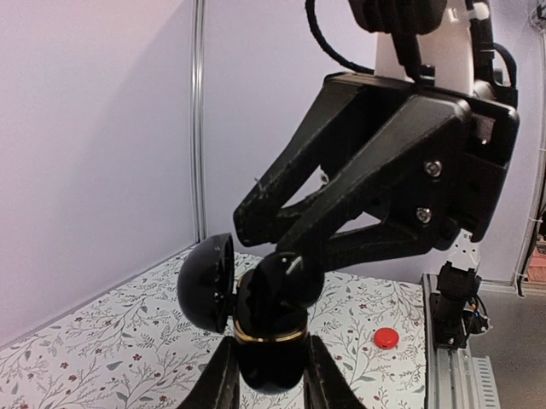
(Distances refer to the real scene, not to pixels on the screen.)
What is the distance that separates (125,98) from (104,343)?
1.869 ft

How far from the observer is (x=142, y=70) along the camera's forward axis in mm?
674

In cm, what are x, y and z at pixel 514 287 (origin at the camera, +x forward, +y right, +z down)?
(58.7, 67.6, 24.1)

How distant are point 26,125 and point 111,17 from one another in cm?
33.6

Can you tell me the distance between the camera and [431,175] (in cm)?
9.4

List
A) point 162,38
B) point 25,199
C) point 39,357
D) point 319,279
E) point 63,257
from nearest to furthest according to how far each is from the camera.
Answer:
1. point 319,279
2. point 39,357
3. point 25,199
4. point 63,257
5. point 162,38

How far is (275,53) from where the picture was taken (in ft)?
2.505

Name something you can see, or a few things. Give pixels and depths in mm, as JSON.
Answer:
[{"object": "small dark earbud", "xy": [292, 276], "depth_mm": 75}, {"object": "glossy black charging case", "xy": [269, 345], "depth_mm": 71}]

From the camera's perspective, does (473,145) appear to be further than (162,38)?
No

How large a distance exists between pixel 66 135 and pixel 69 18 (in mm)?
267

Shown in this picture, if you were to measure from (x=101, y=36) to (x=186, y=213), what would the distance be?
0.603 meters

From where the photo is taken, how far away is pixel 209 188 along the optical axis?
0.960 meters

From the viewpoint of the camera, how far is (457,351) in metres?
0.416

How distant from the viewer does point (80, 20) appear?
46.8cm

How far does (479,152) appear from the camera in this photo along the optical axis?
3.81 inches

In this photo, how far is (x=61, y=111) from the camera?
491 millimetres

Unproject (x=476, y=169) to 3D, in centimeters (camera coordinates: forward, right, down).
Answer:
(9.6, 8.3, -1.3)

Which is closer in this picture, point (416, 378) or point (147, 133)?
point (416, 378)
